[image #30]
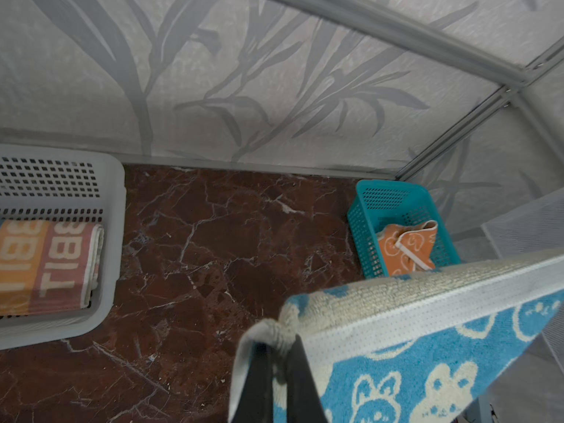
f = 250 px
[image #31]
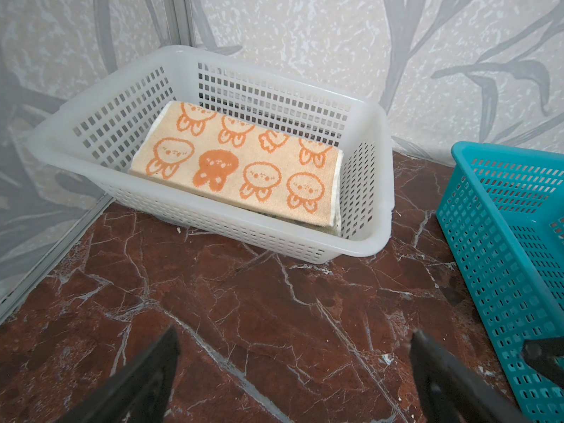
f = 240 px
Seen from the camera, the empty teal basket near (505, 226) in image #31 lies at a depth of 24.2 centimetres.
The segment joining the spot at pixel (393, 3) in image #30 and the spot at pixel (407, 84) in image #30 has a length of 19.3 centimetres.
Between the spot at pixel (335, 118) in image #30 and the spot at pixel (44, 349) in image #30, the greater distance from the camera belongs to the spot at pixel (335, 118) in image #30.
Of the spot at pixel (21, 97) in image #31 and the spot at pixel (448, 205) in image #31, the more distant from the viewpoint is the spot at pixel (448, 205) in image #31.
